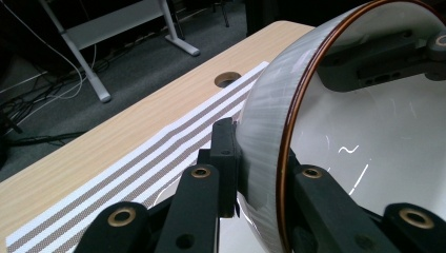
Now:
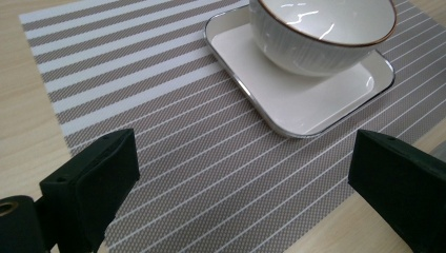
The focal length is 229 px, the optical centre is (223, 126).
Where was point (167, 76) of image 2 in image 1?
out of view
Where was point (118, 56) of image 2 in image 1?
out of view
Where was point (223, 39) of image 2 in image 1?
hidden
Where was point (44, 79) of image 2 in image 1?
out of view
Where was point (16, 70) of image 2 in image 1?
out of view
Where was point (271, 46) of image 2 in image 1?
hidden
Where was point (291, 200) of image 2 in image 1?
out of view
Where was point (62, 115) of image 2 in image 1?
out of view
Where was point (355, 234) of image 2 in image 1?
out of view
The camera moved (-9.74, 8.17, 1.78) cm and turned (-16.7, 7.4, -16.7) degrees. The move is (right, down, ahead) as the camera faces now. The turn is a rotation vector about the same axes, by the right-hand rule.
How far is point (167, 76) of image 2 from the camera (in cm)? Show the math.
Same point in image 1: out of view, so can't triangulate
Depth by eye: about 21.0 cm
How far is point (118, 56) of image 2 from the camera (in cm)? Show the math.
Same point in image 1: out of view, so can't triangulate
Depth by eye: about 21.4 cm
